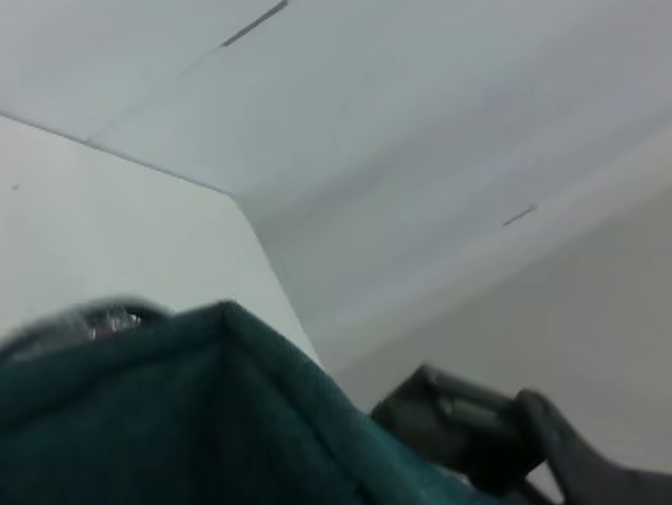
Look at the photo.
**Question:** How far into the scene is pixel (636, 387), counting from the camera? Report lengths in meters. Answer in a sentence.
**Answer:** It's 1.52 m away.

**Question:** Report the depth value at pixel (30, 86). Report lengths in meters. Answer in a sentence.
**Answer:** The camera is 0.58 m from pixel (30, 86).

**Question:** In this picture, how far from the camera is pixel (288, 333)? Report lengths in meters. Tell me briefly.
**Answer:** 0.85 m, roughly.

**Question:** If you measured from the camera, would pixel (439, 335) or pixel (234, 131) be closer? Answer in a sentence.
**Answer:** Pixel (234, 131) is closer to the camera.

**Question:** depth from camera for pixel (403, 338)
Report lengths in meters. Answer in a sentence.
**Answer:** That's 1.57 m.

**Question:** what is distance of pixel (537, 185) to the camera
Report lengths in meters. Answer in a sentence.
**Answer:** It's roughly 1.20 m from the lens.

